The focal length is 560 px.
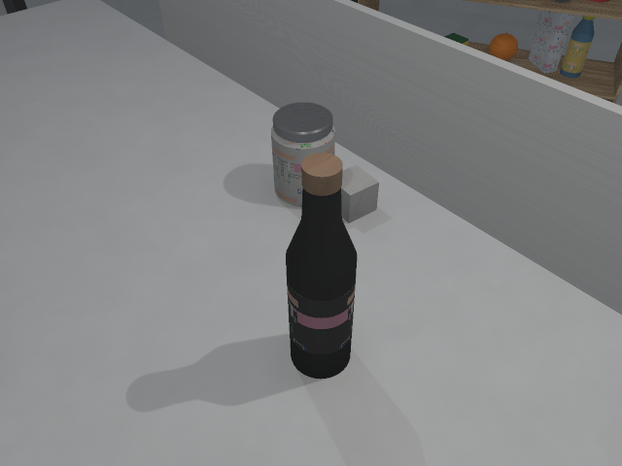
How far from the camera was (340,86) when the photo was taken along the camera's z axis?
1.051 m

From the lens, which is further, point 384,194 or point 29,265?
point 384,194

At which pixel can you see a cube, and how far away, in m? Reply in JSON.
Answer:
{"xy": [358, 193], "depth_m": 0.680}

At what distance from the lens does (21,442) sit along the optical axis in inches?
19.43

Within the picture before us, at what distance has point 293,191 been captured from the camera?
707mm

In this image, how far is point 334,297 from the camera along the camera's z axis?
0.461 meters

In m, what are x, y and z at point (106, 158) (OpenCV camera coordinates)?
(-0.297, -0.108, 0.812)

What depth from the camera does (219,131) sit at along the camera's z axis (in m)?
0.863

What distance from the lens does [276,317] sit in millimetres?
594

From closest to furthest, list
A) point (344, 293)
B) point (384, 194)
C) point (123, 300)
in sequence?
1. point (344, 293)
2. point (123, 300)
3. point (384, 194)

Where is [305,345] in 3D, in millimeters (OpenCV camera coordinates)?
(-5, 102, 508)

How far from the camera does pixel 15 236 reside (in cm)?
69.1

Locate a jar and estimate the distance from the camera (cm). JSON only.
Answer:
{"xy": [297, 142], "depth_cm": 65.8}

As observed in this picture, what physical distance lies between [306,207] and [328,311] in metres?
0.101

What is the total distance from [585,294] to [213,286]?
412 mm

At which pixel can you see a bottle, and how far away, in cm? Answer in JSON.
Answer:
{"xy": [321, 274], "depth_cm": 44.2}

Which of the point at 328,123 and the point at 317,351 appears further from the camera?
the point at 328,123

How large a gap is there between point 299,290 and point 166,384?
0.178m

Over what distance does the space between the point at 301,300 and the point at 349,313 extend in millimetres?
50

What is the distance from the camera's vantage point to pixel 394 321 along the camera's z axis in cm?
58.9
